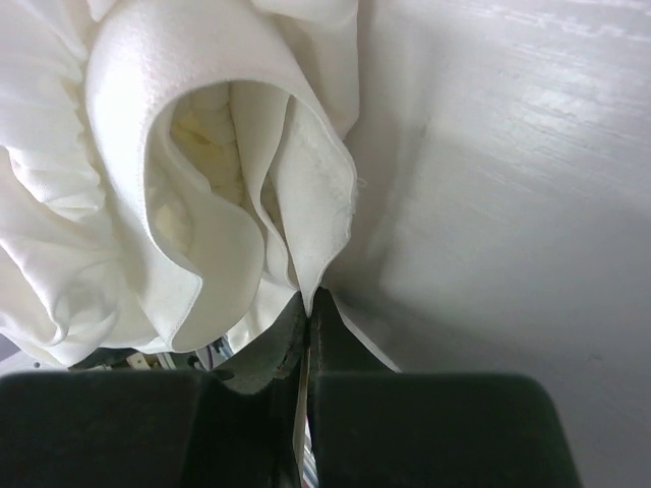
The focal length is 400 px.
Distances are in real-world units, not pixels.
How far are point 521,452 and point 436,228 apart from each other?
58mm

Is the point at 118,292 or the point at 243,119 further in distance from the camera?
the point at 118,292

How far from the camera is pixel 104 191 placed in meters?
0.120

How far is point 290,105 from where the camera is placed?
0.307 feet

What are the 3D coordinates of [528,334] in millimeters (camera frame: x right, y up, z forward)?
(39, -17, 77)

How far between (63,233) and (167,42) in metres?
0.075

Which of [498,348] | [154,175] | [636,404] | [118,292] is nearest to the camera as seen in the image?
[636,404]

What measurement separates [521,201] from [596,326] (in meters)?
0.023

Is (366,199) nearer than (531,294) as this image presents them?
No

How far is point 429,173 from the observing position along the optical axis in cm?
7.8

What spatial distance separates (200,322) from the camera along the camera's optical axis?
0.136 m

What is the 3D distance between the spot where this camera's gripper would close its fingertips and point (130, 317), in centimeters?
7.0

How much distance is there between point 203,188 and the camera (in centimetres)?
11.4

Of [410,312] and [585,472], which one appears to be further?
[410,312]

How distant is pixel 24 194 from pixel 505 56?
5.03 inches

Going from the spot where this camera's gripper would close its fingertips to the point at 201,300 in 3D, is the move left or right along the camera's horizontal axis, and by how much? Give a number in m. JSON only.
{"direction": "left", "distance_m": 0.036}

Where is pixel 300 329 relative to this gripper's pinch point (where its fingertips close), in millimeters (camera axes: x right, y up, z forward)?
(-2, -2, -44)

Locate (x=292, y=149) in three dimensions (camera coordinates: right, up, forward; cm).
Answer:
(-0.9, 2.4, 10.1)

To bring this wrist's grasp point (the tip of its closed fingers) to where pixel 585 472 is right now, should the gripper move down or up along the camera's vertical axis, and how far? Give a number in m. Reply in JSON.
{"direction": "down", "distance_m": 0.026}

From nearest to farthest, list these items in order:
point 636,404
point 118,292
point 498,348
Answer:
point 636,404 < point 498,348 < point 118,292

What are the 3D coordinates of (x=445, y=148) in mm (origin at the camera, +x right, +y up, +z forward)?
(21, 18, 73)

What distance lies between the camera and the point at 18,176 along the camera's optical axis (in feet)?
0.354

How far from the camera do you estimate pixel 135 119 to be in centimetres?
8.3

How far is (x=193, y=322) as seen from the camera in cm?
13.4

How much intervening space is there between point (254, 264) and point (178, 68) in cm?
7.4

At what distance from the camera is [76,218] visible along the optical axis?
120 millimetres

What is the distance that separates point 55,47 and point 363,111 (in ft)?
0.249
